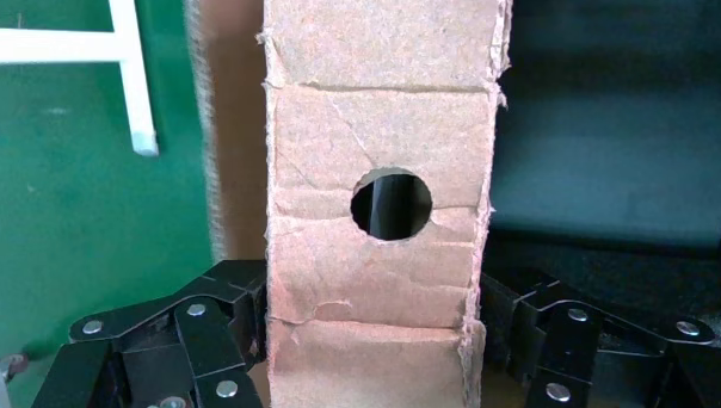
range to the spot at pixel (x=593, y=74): 13 inches
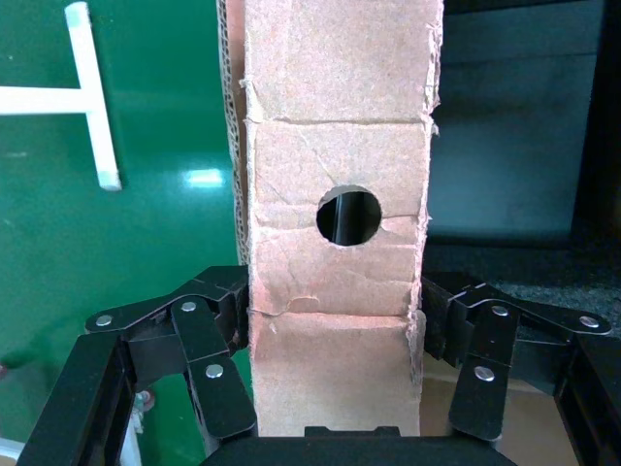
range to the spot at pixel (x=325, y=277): 5 inches
